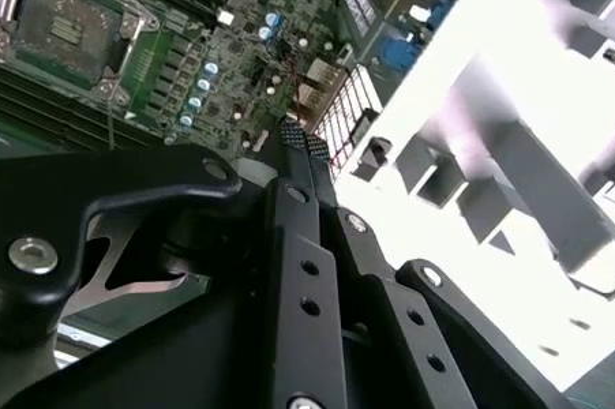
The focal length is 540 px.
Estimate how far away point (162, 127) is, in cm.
37.4
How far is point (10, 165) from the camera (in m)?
0.086
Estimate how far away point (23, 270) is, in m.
0.070
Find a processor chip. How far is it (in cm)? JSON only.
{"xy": [67, 30], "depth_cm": 33.9}
